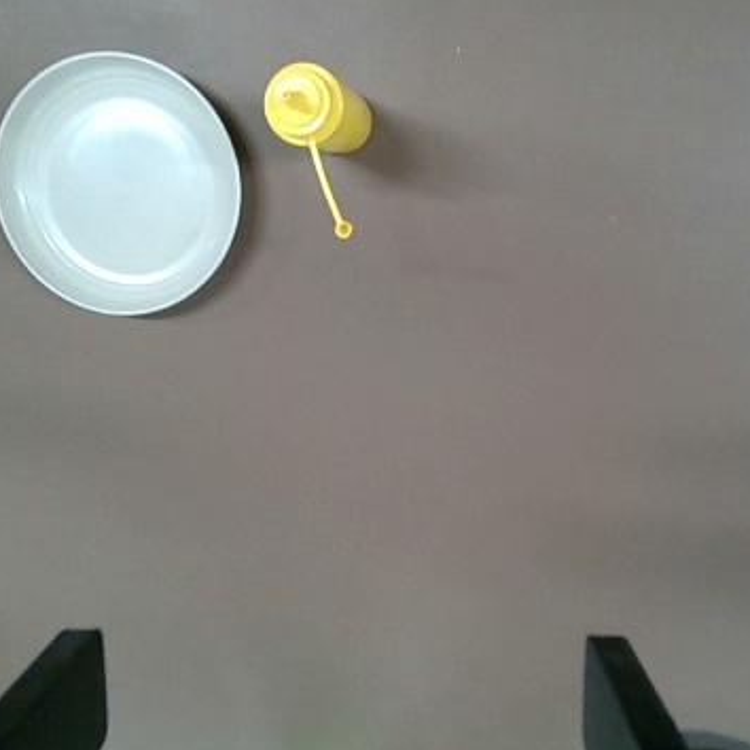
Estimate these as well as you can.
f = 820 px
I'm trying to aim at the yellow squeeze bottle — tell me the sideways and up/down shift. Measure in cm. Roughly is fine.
left: 4 centimeters, up: 16 centimeters

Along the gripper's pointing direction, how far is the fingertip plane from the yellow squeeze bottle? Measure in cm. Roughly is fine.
about 34 centimeters

